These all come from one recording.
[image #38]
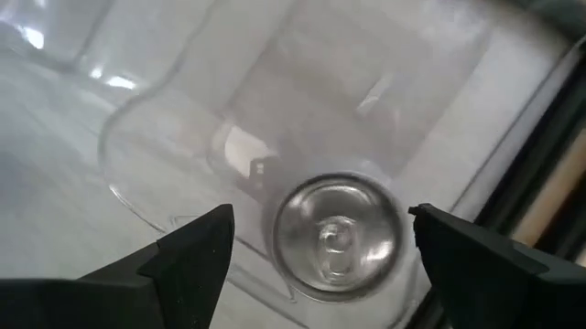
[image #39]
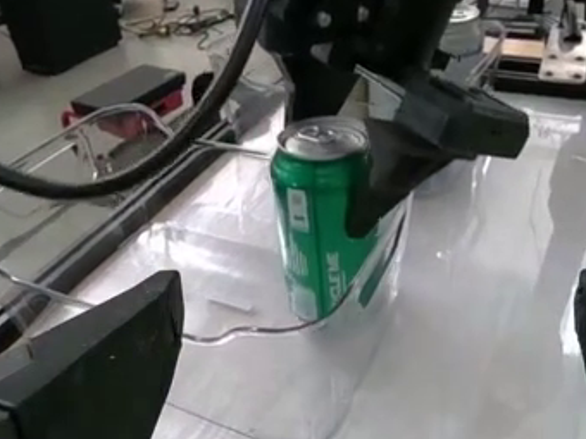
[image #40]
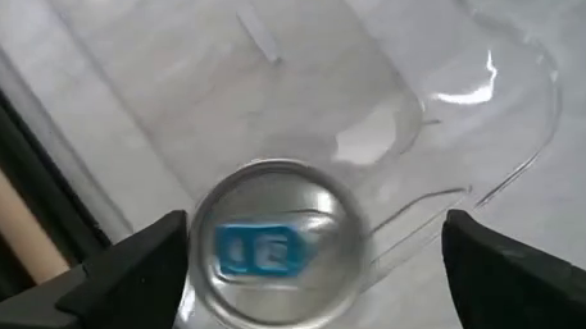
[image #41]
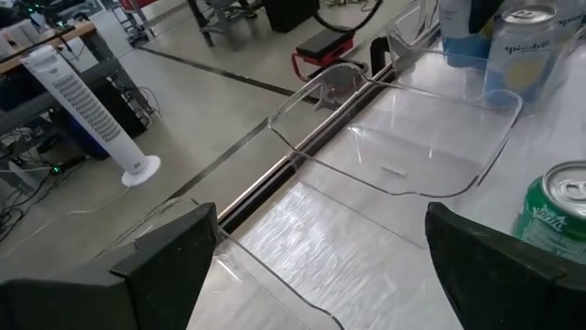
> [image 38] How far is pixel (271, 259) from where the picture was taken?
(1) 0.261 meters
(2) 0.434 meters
(1) 0.261 meters
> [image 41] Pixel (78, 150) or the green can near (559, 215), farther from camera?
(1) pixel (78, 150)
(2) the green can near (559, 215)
(1) pixel (78, 150)
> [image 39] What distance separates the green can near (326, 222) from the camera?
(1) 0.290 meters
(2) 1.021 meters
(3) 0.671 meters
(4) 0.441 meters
(1) 0.290 meters
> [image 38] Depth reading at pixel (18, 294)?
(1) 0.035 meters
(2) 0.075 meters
(1) 0.035 meters
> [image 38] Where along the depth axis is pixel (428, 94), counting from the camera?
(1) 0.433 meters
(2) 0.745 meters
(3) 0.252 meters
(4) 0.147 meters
(3) 0.252 meters
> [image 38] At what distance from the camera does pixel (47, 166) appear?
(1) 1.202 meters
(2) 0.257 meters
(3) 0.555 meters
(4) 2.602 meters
(2) 0.257 meters
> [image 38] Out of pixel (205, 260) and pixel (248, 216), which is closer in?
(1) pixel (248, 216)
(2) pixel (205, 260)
(2) pixel (205, 260)
